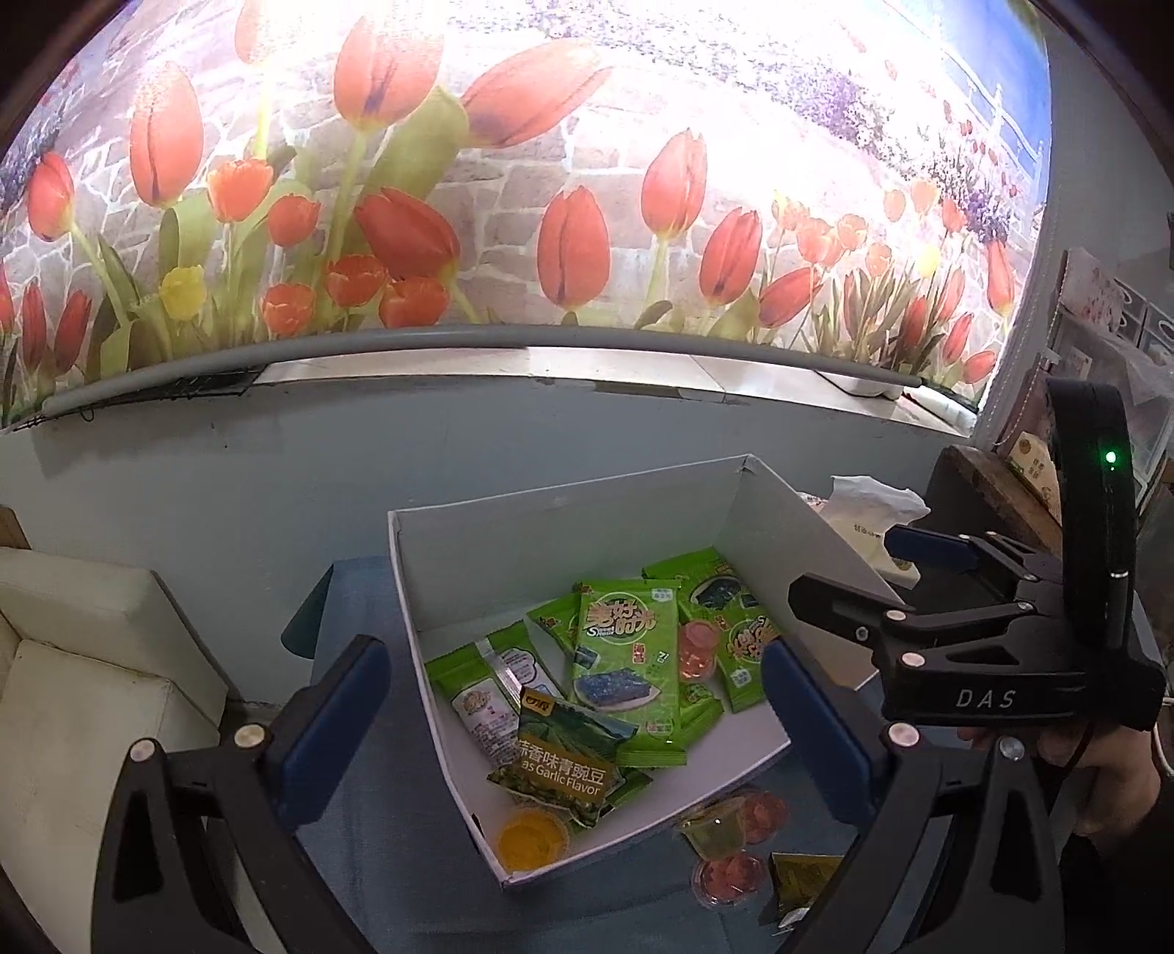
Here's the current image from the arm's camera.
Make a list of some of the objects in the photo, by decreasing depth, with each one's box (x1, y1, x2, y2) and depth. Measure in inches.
green snack packet: [643, 548, 779, 713]; 14.6 in
green snack packet: [528, 592, 580, 658]; 13.0 in
white cardboard box: [389, 456, 892, 885]; 11.6 in
red jelly cup: [679, 620, 721, 653]; 11.5 in
green snack packet: [572, 580, 687, 768]; 11.2 in
green snack packet: [679, 682, 724, 749]; 11.1 in
green snack packet: [425, 621, 563, 768]; 10.9 in
green snack packet: [487, 688, 636, 828]; 8.8 in
red jelly cup: [742, 791, 788, 845]; 8.4 in
yellow jelly cup: [495, 807, 569, 873]; 8.0 in

